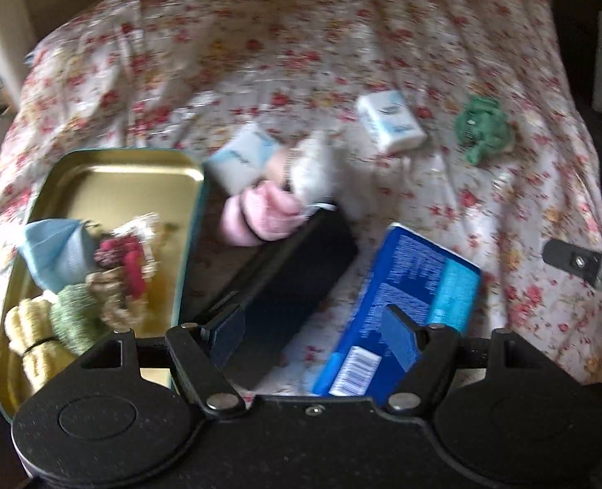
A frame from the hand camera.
Estimate how far from the lens the black flat box at pixel x=296, y=275 is. In metres, please.
0.236
The green knit ball at pixel x=75, y=314 — depth? In metres, please.
0.183
What's the as-the-crow-flies distance from the light blue cloth at pixel x=52, y=246 to the small white pack at pixel x=242, y=159? In metres, please.
0.198
How far away does the small white pack at pixel x=242, y=159 sit from the point where this was shot? In metres, please.
0.279
What's farther from the viewpoint: the white fluffy toy at pixel x=312, y=167 or the bed at pixel x=519, y=237?
bed
